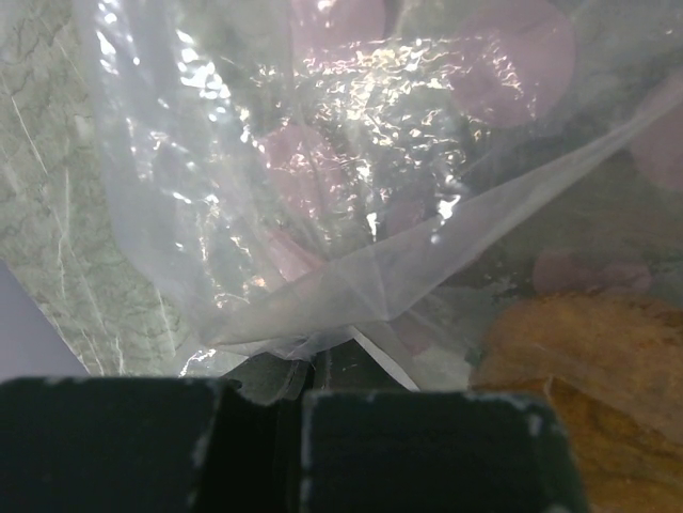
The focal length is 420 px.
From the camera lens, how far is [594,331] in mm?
104

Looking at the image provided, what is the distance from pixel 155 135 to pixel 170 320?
3.71 inches

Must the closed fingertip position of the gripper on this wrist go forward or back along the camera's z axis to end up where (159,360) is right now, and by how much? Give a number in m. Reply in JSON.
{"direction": "forward", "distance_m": 0.077}

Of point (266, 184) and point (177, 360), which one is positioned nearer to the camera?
point (266, 184)

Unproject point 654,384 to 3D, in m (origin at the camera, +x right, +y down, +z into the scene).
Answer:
(0.070, 0.028, 0.091)

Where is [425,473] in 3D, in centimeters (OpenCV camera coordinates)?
(0.6, 1.5, 2.9)

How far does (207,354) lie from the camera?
0.20m

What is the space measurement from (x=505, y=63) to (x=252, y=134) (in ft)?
0.24

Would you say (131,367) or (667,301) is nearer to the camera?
(667,301)

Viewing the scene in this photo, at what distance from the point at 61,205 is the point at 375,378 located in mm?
175

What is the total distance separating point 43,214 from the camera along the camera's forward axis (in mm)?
196

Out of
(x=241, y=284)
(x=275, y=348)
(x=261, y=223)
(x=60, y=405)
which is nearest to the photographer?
(x=60, y=405)

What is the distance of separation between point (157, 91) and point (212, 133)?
0.02 meters

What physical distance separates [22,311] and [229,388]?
0.995ft

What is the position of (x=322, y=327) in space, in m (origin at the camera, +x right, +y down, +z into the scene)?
(-0.005, 0.019, 0.114)

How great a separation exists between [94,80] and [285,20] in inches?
3.02

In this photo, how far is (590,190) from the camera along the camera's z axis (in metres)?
0.10

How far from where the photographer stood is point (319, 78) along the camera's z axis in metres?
0.11

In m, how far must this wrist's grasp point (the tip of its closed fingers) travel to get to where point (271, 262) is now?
0.03

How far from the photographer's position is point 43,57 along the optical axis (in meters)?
0.14

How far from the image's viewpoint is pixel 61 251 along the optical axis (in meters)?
0.21

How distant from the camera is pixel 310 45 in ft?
0.35

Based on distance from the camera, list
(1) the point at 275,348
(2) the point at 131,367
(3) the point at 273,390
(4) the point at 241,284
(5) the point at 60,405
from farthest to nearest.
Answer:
(2) the point at 131,367 → (4) the point at 241,284 → (1) the point at 275,348 → (3) the point at 273,390 → (5) the point at 60,405

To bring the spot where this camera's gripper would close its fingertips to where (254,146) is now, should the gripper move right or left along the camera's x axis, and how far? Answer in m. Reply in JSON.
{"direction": "left", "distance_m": 0.021}

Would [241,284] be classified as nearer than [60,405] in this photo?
No

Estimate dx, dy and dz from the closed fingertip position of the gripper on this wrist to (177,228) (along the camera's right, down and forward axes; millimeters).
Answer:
(-57, -30, 12)

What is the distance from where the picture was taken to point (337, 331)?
112 mm
